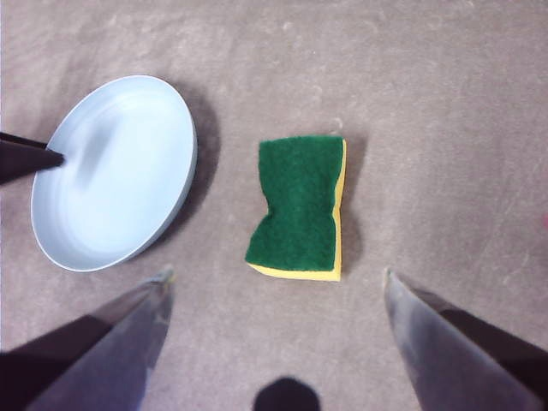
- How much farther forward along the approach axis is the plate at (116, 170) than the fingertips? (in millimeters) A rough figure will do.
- 271 mm
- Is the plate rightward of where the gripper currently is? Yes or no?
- no
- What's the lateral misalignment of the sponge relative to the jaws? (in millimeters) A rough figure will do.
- right by 12 mm
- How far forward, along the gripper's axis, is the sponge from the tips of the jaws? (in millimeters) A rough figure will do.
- 137 mm
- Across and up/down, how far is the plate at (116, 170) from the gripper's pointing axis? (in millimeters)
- left by 169 mm and down by 40 mm
